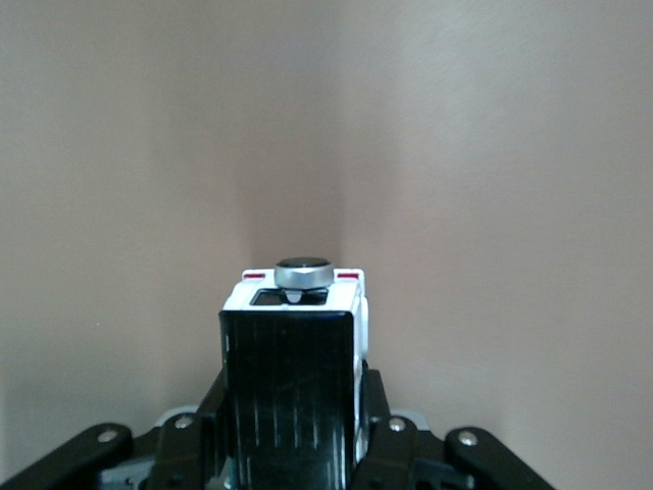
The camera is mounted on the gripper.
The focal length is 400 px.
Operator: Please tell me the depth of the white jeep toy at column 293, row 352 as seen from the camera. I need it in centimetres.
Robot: 11.8
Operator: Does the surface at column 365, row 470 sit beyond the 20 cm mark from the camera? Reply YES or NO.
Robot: NO
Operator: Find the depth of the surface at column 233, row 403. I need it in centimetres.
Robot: 12.2
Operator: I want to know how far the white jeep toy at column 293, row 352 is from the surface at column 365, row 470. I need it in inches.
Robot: 1.5
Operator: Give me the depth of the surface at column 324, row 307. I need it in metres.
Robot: 0.118
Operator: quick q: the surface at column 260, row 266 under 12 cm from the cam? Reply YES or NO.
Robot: NO
